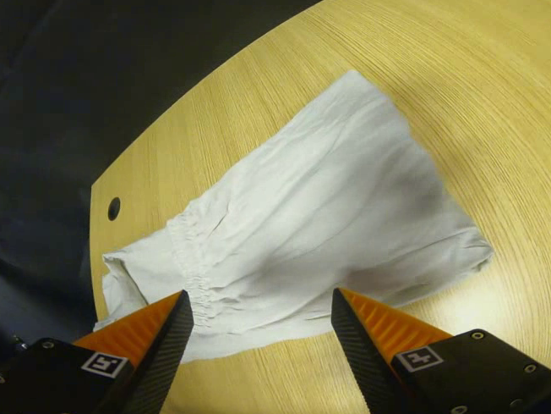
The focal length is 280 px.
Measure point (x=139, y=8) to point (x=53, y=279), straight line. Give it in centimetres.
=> Approximately 77.9 centimeters.
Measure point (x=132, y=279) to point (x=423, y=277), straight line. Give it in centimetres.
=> Approximately 41.3 centimeters.
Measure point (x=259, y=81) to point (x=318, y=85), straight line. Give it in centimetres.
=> Approximately 11.0 centimeters.
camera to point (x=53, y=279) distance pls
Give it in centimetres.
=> Around 55.2 centimeters.
